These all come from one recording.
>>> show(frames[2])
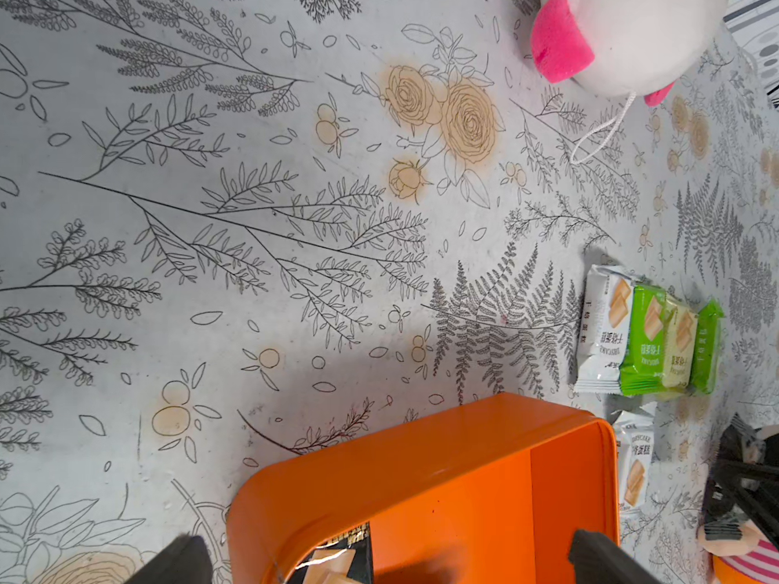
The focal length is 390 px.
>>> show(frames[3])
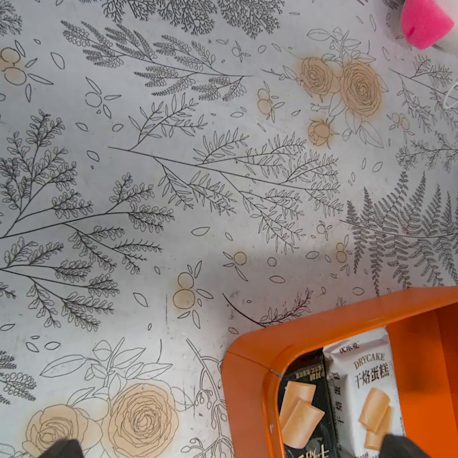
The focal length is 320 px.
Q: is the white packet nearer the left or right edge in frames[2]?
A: right
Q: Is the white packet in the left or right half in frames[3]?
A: right
